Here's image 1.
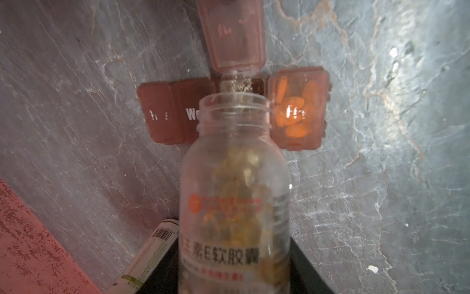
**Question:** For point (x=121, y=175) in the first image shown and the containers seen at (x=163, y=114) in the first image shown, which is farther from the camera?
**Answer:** Point (x=121, y=175) in the first image shown.

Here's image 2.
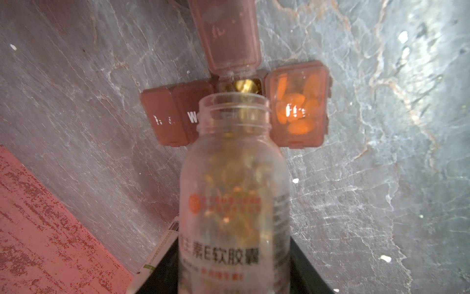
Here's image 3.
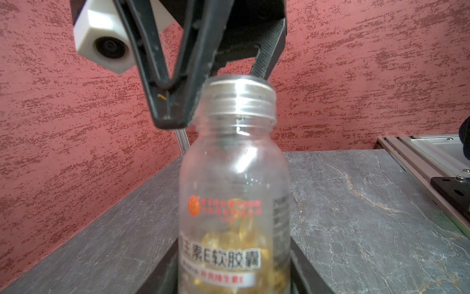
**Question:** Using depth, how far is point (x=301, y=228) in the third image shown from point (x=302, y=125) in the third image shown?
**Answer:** About 369 millimetres.

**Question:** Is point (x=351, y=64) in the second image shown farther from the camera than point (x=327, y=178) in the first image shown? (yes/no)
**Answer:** No.

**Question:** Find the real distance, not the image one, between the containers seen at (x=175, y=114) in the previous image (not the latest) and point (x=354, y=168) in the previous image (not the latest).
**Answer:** About 125 millimetres.

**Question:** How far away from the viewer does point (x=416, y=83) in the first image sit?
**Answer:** About 84 millimetres.

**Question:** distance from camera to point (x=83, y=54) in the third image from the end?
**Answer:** About 139 millimetres.

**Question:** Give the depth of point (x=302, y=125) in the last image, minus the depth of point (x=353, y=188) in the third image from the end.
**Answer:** 454 millimetres.

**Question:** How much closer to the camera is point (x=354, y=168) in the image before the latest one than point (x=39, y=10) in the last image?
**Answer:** 258 millimetres.

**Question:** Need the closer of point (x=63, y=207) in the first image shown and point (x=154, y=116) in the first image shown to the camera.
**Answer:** Point (x=154, y=116) in the first image shown.

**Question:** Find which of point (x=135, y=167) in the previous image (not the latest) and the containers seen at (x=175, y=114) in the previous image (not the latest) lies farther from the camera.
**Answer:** Point (x=135, y=167) in the previous image (not the latest).

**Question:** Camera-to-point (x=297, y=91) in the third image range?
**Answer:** About 536 millimetres.

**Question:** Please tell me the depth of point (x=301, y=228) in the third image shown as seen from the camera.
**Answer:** About 285 millimetres.

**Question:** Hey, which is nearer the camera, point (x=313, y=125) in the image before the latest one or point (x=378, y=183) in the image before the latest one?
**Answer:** Point (x=313, y=125) in the image before the latest one.

